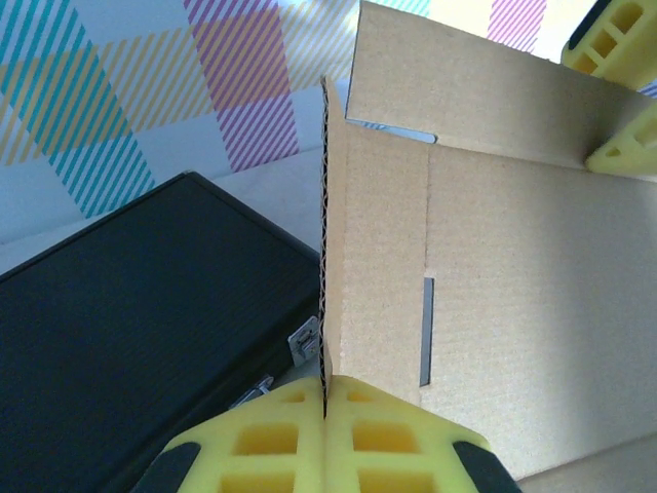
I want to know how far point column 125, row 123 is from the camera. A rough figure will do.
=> around 41 centimeters
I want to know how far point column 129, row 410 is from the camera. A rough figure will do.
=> around 23 centimeters
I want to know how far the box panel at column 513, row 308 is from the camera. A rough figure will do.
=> around 17 centimeters
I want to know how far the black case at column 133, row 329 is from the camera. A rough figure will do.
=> around 26 centimeters
